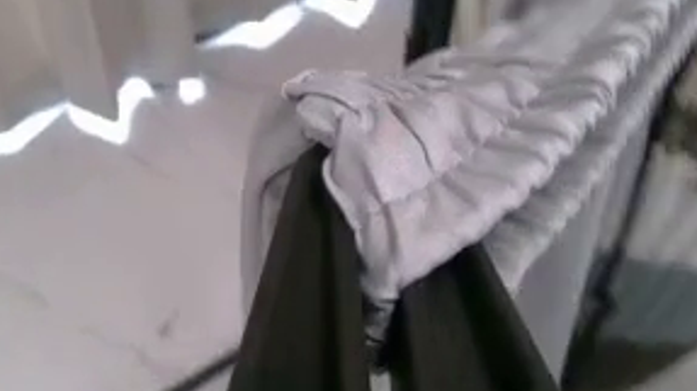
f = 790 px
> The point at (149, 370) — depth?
That's 1121 mm.
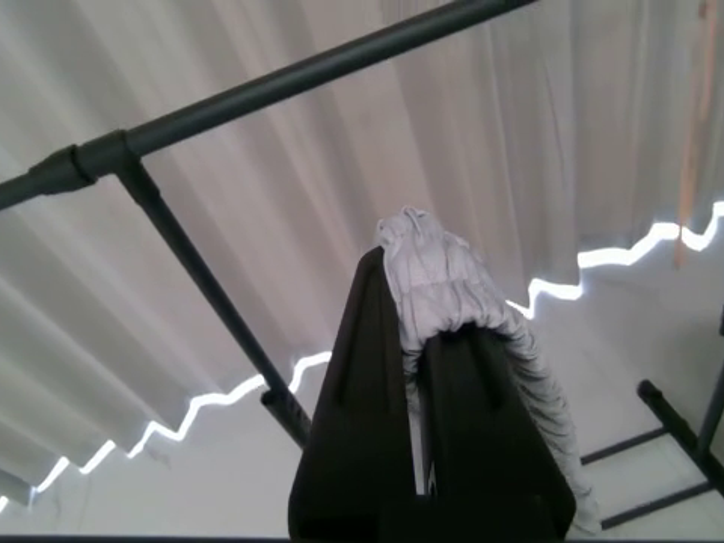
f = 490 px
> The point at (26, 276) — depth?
That's 1187 mm.
